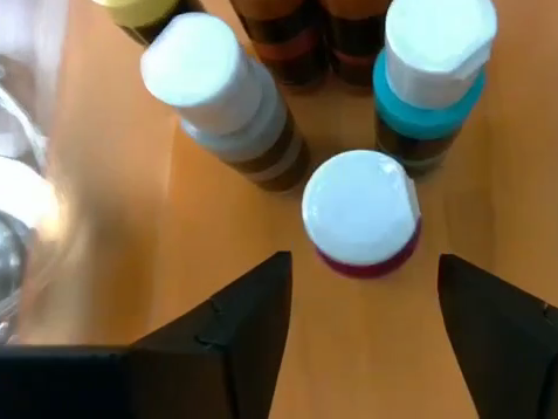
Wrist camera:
Q: If this picture were rotated 180 degrees, would the small amber bottle near <280, 20> end up to the right or left of the white cap near <441, 28>?
A: right
Q: For a time-of-flight sensor at the lens, would the white cap near <441, 28> or the small amber bottle near <280, 20> return its echo later? Answer the white cap near <441, 28> or the small amber bottle near <280, 20>.
A: the small amber bottle
Q: Of the two upright gridlines in a rule-of-thirds overlay, which one, right or left, is more distant from the white cap near <441, 28>?
A: left
Q: Is the claim 'the white cap near <441, 28> is nearer the camera than the small amber bottle near <280, 20>' true?
A: yes
